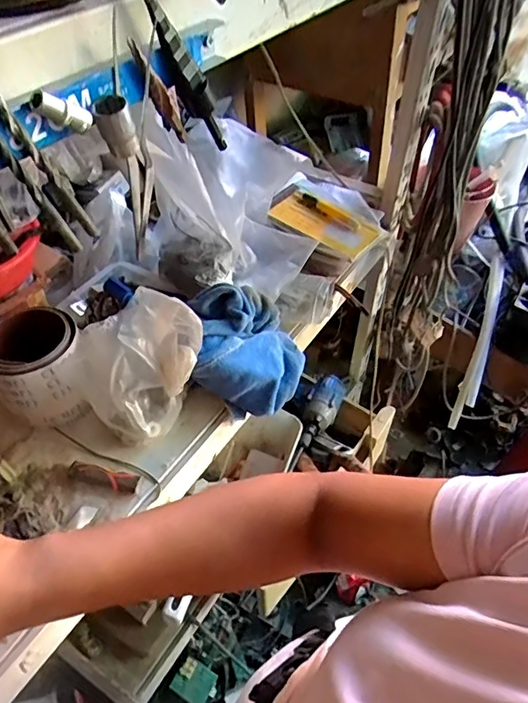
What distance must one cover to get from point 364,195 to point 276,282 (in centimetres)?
25.4

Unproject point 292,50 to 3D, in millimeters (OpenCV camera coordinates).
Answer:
(52, -550, 901)

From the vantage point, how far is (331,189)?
2.579ft

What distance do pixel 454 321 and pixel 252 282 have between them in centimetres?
59.0

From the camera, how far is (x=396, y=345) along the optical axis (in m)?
0.973

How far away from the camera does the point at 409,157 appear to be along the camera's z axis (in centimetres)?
74.5

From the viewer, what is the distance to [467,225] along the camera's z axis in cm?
108.7

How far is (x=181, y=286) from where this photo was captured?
652mm

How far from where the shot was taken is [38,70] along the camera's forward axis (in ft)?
0.737

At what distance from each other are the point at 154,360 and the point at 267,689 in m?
0.317

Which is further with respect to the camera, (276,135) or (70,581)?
(276,135)

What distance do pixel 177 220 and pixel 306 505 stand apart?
415mm

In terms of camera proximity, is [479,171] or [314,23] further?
[479,171]

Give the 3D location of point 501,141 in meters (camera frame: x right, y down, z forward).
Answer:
(0.571, -0.505, 1.185)

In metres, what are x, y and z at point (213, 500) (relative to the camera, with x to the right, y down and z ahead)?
(-0.038, 0.110, 0.366)

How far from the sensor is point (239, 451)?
0.828 metres

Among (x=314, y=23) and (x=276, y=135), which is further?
(x=276, y=135)

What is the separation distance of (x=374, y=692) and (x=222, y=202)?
1.696ft

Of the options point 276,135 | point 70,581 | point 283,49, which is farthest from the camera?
point 276,135

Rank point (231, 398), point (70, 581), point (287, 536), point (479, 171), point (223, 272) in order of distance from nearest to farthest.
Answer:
point (70, 581) → point (287, 536) → point (231, 398) → point (223, 272) → point (479, 171)

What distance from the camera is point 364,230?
2.333ft

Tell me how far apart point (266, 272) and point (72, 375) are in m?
0.291

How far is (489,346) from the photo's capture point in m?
1.030
